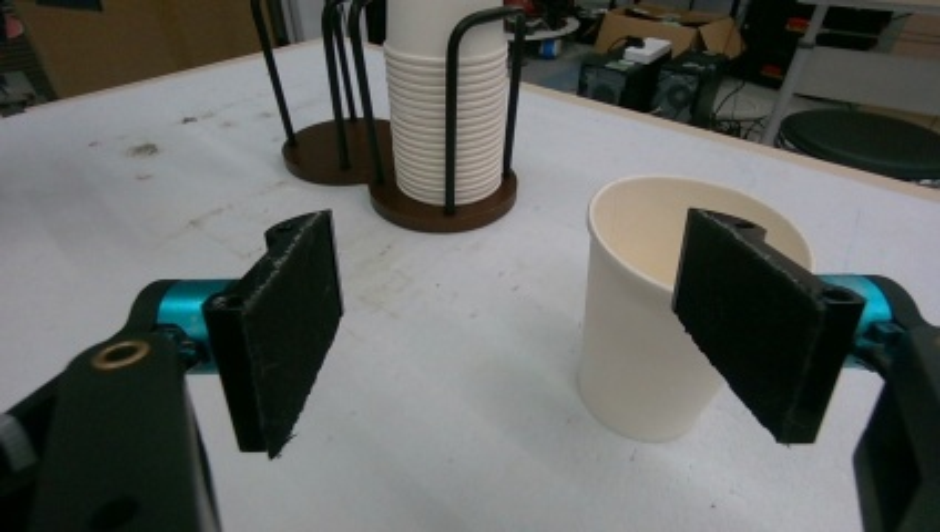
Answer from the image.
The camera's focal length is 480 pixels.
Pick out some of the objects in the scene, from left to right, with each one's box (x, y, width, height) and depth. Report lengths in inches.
1. cardboard box: [16, 0, 243, 98], 61.0 in
2. black metal cup holder: [253, 0, 272, 233], 13.9 in
3. stack of paper cups: [384, 0, 124, 204], 10.3 in
4. white paper cup: [579, 177, 232, 264], 6.9 in
5. black electronic box: [579, 49, 91, 64], 61.7 in
6. cardboard box: [594, 2, 149, 56], 89.4 in
7. black electronic box: [650, 51, 77, 78], 64.0 in
8. black round stool: [776, 109, 164, 73], 35.4 in

